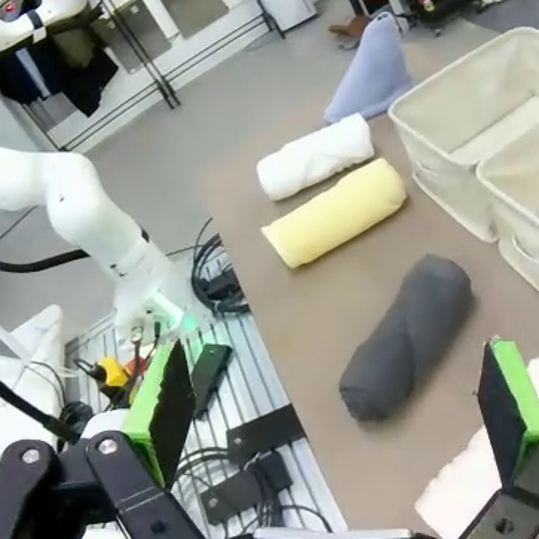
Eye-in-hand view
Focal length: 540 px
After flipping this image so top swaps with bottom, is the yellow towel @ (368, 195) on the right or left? Right.
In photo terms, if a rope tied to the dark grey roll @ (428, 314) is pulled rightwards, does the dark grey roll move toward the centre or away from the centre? Away from the centre.
